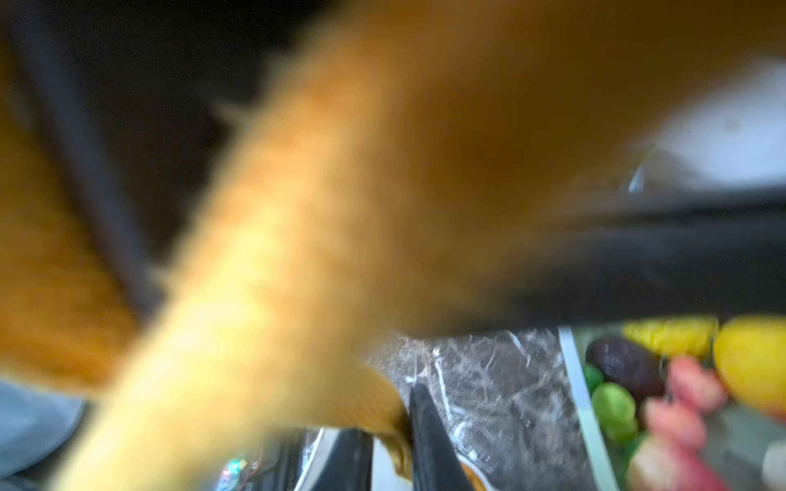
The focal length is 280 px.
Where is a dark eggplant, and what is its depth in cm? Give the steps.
Position in the image: (626, 363)
Edge pixels: (616, 383), (642, 346)
Size in the image = √((642 - 616)² + (383 - 346)²) = 45 px
Physical size ≈ 4.2 cm
Distance = focal length × physical size / size in the image = 280 × 4.2 / 45 = 26.1 cm
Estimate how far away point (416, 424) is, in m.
0.07
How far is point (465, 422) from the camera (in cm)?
33.4
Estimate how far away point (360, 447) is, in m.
0.07
